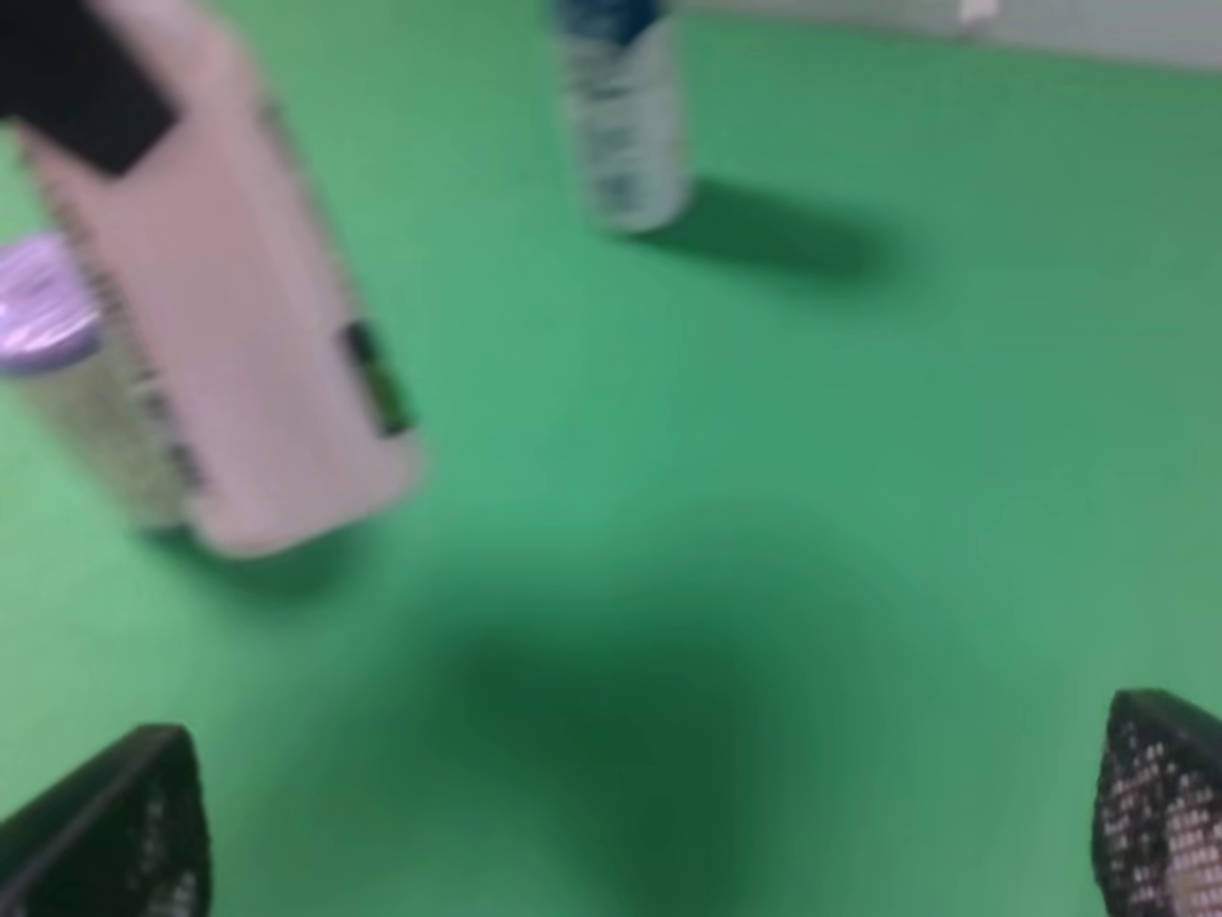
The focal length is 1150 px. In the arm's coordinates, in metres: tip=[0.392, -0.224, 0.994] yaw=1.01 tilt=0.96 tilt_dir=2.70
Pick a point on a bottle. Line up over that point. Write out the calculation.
Bottle: at (231, 325)
Where the gripper would land: below the image
Gap right in the image: about -0.093 m
Gap up in the image: about 0.116 m
Image right, in the arm's axes = (cos(yaw), sin(yaw)) = (cos(1.01), sin(1.01)) = (0.532, 0.847)
Image up, in the arm's axes = (-sin(yaw), cos(yaw)) = (-0.847, 0.532)
Move = gap right * image right + gap up * image up = -0.093 * (0.532, 0.847) + 0.116 * (-0.847, 0.532) = (-0.148, -0.017) m
Target = tip + move = (0.392, -0.224) + (-0.148, -0.017) = (0.244, -0.241) m
Length of the move = sqrt((-0.148)^2 + (-0.017)^2) = 0.149 m
Already lined up (within 0.02 m)? 0.149 >= 0.02, so no
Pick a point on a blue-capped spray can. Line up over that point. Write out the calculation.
Blue-capped spray can: at (621, 106)
Where the gripper would land: below the image
Gap right in the image: about -0.030 m
Gap up in the image: about 0.324 m
Image right, in the arm's axes = (cos(yaw), sin(yaw)) = (cos(1.01), sin(1.01)) = (0.532, 0.847)
Image up, in the arm's axes = (-sin(yaw), cos(yaw)) = (-0.847, 0.532)
Move = gap right * image right + gap up * image up = -0.030 * (0.532, 0.847) + 0.324 * (-0.847, 0.532) = (-0.290, 0.147) m
Target = tip + move = (0.392, -0.224) + (-0.290, 0.147) = (0.102, -0.077) m
Length of the move = sqrt((-0.290)^2 + 0.147^2) = 0.325 m
Already lined up (within 0.02 m)? 0.325 >= 0.02, so no
